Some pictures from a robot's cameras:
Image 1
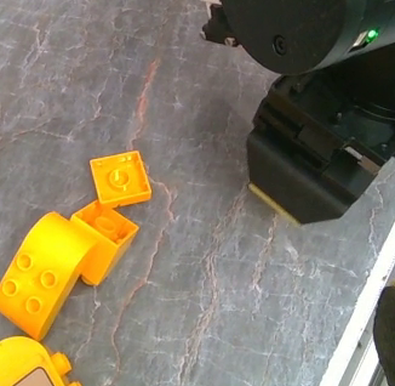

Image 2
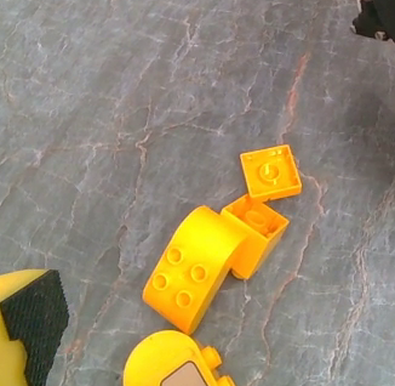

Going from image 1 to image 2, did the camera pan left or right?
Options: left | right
left
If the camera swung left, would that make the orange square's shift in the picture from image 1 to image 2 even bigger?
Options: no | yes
yes
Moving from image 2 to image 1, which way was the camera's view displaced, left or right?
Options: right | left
right
